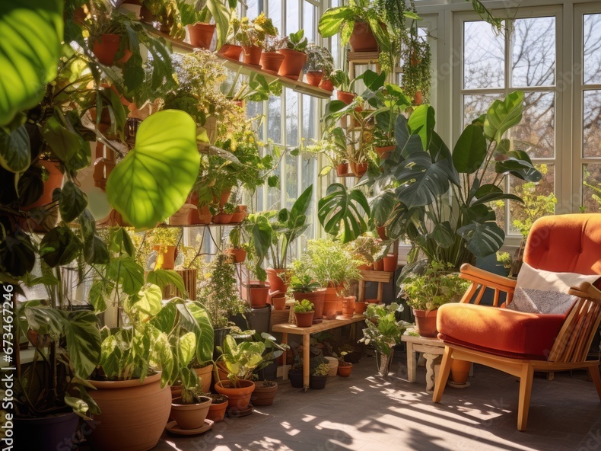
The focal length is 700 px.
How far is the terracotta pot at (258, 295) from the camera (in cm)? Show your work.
Edge pixels: (259, 282), (259, 308)
Real span ≈ 15.7 cm
Span in the image = 308 - 282 = 26 px
Depth = focal length × real span / span in the image = 700 × 15.7 / 26 = 422.7 cm
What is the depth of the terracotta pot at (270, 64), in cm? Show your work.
Edge pixels: (260, 59), (283, 59)
Real span ≈ 13.6 cm
Span in the image = 283 - 260 = 23 px
Depth = focal length × real span / span in the image = 700 × 13.6 / 23 = 413.9 cm
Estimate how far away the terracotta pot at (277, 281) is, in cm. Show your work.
Edge pixels: (272, 268), (272, 291)
Real span ≈ 15.3 cm
Span in the image = 291 - 268 = 23 px
Depth = focal length × real span / span in the image = 700 × 15.3 / 23 = 465.7 cm
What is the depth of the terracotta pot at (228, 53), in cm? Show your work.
Edge pixels: (220, 49), (241, 54)
Real span ≈ 11.9 cm
Span in the image = √((241 - 220)² + (54 - 49)²) = 22 px
Depth = focal length × real span / span in the image = 700 × 11.9 / 22 = 378.6 cm
